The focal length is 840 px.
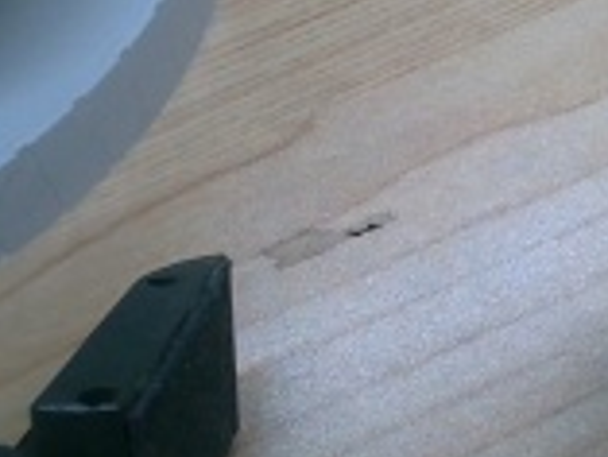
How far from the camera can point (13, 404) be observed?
4.33 inches

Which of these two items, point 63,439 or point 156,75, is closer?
point 63,439

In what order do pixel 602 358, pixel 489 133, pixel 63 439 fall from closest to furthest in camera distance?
pixel 63 439
pixel 602 358
pixel 489 133

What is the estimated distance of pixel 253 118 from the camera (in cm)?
13.3

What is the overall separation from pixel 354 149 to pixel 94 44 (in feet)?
0.132

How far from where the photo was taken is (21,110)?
0.390 ft

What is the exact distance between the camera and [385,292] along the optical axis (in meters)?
0.116

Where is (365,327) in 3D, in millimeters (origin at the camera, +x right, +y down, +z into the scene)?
(9, 13, 113)

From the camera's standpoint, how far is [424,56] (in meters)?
0.139

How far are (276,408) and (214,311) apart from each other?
2.7 centimetres

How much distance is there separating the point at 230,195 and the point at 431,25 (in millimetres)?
47

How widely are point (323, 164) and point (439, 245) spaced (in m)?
0.022

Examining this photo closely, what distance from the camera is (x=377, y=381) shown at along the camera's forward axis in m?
0.109

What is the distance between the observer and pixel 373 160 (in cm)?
12.8

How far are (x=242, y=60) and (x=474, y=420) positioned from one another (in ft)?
0.230

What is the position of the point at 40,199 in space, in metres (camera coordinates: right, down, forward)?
(-0.036, -0.004, 0.120)

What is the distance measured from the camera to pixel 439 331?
0.112 m

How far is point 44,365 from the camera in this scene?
0.113 meters

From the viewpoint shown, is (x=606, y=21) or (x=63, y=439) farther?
(x=606, y=21)

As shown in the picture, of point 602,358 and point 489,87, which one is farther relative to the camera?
point 489,87

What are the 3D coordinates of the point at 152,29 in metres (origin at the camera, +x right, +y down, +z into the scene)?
(-0.022, -0.029, 0.129)

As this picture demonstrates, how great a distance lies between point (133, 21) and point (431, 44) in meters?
0.048

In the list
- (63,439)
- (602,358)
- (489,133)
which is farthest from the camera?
(489,133)
